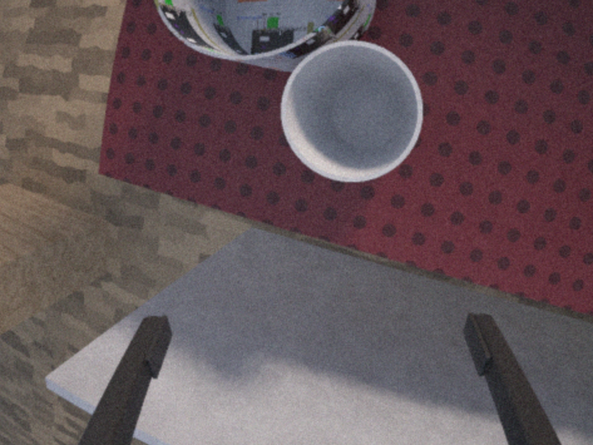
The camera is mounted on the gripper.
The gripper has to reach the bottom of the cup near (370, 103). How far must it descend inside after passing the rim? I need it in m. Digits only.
0.118
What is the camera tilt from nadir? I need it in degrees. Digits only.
20
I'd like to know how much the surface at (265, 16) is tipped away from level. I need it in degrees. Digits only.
0
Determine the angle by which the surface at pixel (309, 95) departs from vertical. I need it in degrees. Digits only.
4
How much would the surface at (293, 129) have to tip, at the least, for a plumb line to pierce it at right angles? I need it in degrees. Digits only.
88
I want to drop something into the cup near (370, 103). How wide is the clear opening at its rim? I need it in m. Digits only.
0.092
